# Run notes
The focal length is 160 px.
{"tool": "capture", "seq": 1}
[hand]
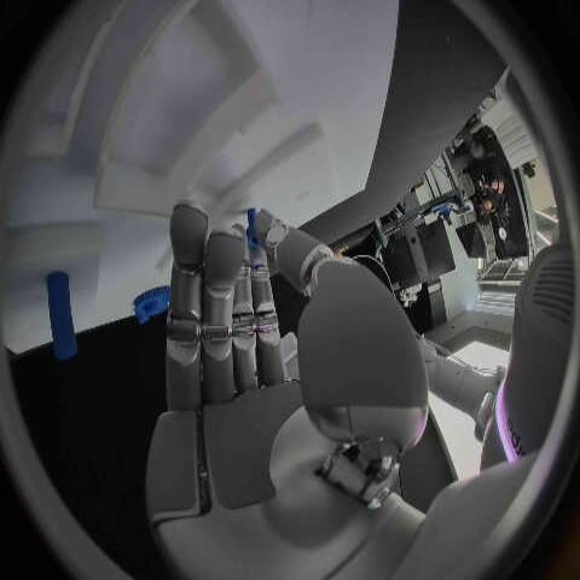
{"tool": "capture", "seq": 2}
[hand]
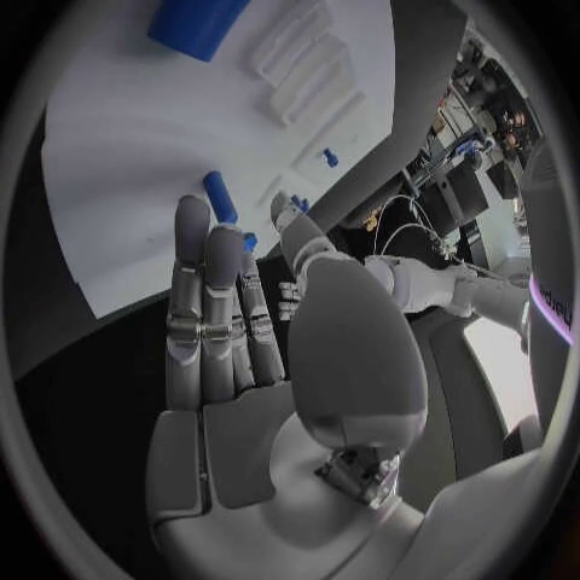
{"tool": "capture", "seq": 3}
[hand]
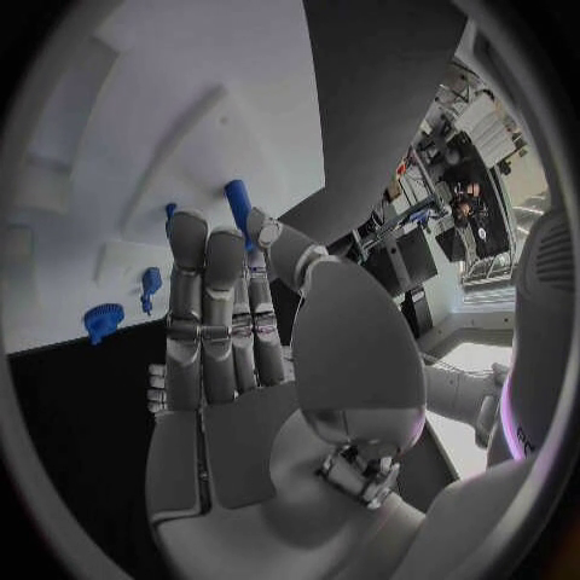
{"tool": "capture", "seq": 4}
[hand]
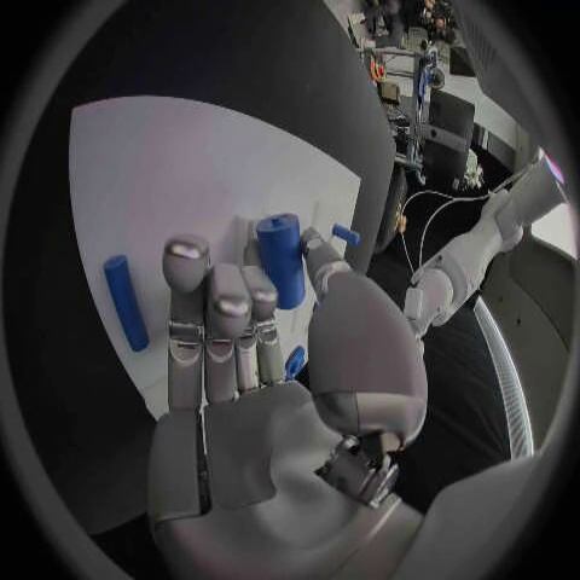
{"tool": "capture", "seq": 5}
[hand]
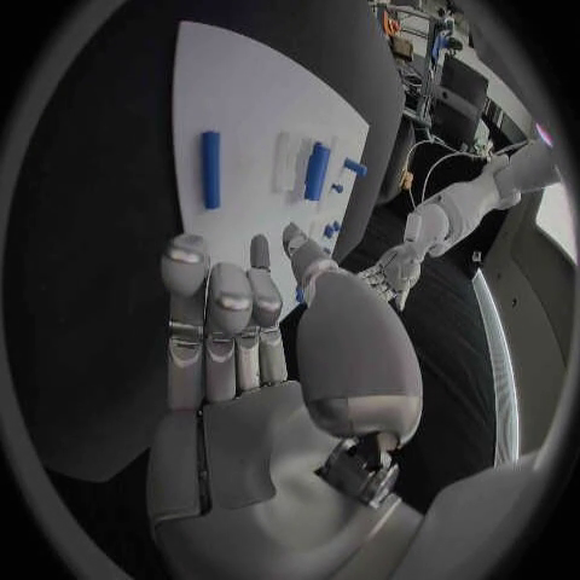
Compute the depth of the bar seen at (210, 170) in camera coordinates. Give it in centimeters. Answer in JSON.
{"value_cm": 10.4}

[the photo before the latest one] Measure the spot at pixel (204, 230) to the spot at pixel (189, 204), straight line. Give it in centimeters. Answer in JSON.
{"value_cm": 1.9}

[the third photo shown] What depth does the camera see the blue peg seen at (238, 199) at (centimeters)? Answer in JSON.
{"value_cm": 11.2}

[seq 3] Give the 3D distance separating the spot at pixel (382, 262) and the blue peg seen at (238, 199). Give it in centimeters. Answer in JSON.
{"value_cm": 122.8}

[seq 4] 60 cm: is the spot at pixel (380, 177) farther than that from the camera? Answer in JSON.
{"value": false}

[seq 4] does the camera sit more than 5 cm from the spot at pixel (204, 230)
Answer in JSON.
{"value": true}

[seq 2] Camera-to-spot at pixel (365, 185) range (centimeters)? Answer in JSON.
{"value_cm": 43.9}

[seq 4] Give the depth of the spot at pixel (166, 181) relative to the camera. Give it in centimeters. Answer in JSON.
{"value_cm": 7.5}

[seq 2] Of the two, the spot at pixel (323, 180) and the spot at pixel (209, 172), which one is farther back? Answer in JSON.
{"value": "spot at pixel (323, 180)"}

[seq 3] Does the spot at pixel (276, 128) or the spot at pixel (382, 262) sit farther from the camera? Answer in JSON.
{"value": "spot at pixel (382, 262)"}

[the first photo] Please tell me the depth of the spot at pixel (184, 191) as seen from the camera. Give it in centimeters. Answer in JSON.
{"value_cm": 7.8}

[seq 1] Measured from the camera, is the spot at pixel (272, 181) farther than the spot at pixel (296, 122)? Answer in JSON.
{"value": true}

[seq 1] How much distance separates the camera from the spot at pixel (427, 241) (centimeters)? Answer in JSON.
{"value_cm": 83.3}

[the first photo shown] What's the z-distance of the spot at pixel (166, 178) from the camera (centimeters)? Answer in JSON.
{"value_cm": 6.3}

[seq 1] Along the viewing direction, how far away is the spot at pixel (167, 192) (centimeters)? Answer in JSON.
{"value_cm": 7.1}

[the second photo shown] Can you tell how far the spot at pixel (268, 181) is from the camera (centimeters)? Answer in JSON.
{"value_cm": 18.2}

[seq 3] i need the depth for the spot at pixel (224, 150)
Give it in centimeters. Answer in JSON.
{"value_cm": 8.7}

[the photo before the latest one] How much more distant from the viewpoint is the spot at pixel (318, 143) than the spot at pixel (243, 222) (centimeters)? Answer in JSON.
{"value_cm": 3.0}

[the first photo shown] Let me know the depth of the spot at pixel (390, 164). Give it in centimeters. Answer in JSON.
{"value_cm": 16.6}

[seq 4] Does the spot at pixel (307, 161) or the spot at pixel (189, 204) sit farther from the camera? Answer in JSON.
{"value": "spot at pixel (307, 161)"}

